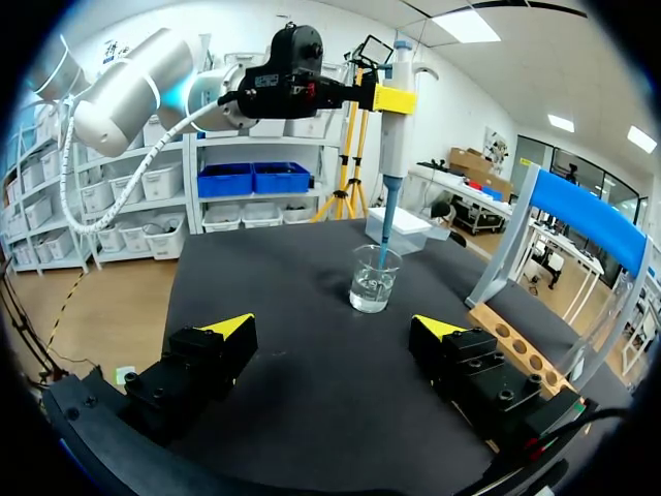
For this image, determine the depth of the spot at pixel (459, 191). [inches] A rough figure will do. 70 inches
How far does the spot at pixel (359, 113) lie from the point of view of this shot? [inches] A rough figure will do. 79 inches
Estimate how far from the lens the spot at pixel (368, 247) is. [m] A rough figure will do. 0.31 metres
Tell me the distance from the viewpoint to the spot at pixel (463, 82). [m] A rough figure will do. 2.36 metres
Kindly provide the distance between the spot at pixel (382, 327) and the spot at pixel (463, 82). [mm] 3948 millimetres
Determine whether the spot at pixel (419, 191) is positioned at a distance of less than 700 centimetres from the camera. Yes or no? yes
